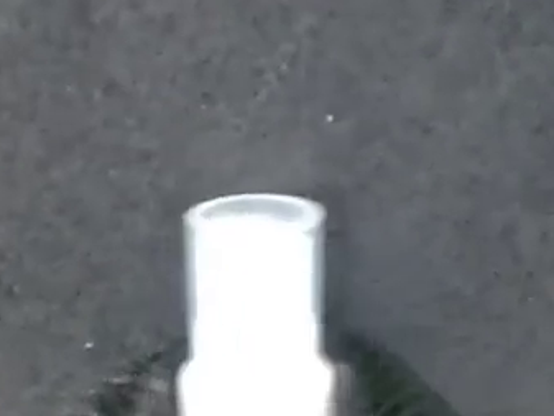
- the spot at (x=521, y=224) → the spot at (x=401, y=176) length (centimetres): 2.3
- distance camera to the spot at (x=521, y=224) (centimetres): 12.2
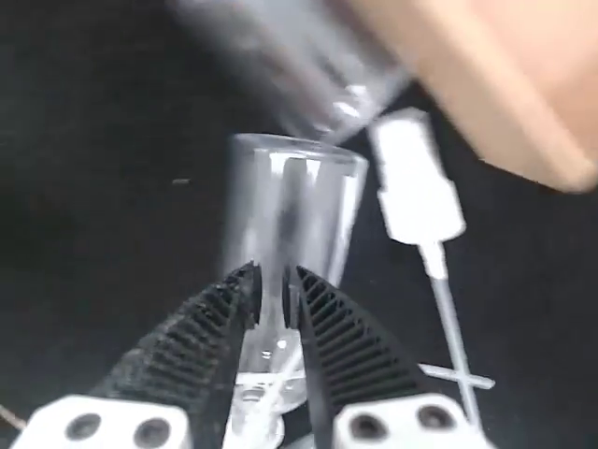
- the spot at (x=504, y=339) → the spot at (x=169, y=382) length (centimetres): 15.8
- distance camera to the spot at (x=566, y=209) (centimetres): 17.4
